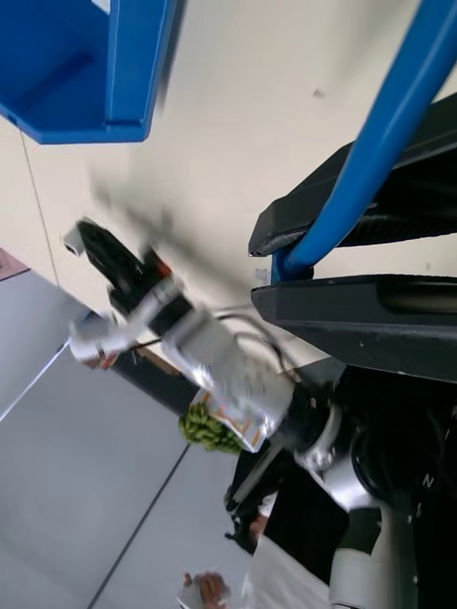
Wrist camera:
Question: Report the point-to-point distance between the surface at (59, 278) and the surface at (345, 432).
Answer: 536 mm

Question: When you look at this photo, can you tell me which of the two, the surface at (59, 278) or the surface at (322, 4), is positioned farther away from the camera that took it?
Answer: the surface at (59, 278)

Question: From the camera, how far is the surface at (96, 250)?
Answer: 339 mm

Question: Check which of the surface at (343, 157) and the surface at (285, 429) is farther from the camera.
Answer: the surface at (285, 429)

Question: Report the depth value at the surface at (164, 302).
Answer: 333 mm

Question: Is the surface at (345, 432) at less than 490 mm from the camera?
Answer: yep

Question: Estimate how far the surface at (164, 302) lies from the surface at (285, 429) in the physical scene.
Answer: 159 mm

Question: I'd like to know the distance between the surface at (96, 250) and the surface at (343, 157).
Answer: 309 mm

